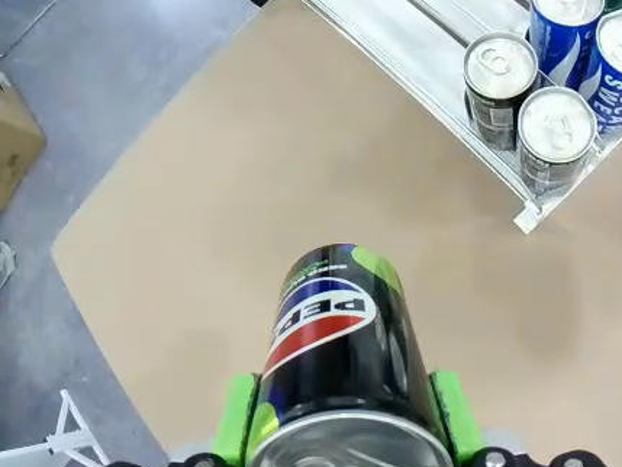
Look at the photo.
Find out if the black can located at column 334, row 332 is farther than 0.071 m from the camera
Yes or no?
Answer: yes
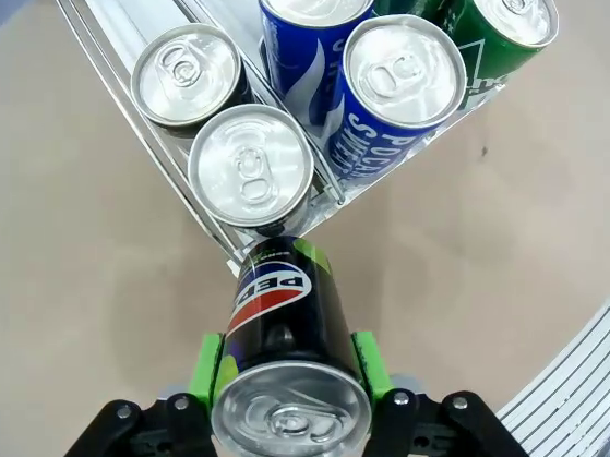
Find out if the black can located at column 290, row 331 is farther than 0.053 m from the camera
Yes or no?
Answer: yes
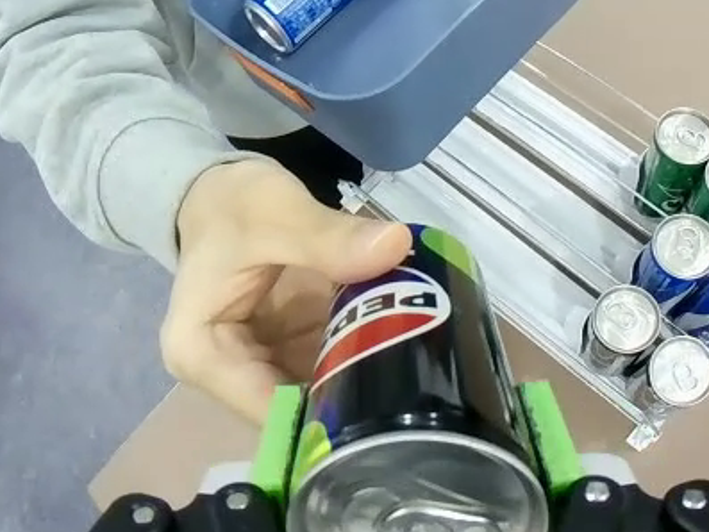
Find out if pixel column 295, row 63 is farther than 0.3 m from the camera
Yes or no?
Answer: yes
